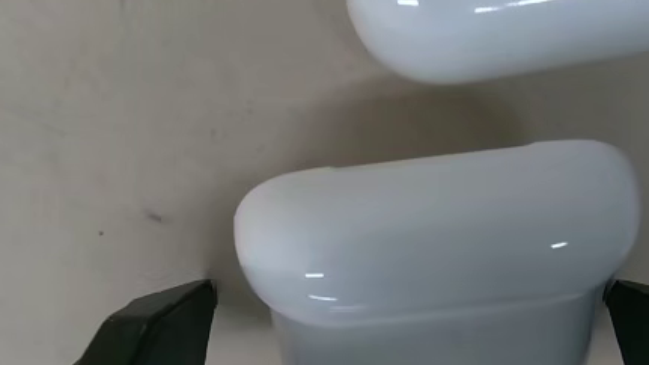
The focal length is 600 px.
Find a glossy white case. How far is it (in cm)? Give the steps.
Position in the image: (432, 287)
Edges: (272, 308), (616, 268)
Size in pixels = √((616 - 272)² + (308 - 268)²) = 346 px
Real size ≈ 4.3 cm
Distance = focal length · real size / size in pixels = 600 · 4.3 / 346 = 7.5 cm
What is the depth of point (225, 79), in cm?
8.5
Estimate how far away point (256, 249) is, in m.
0.07
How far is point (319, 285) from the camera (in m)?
0.07
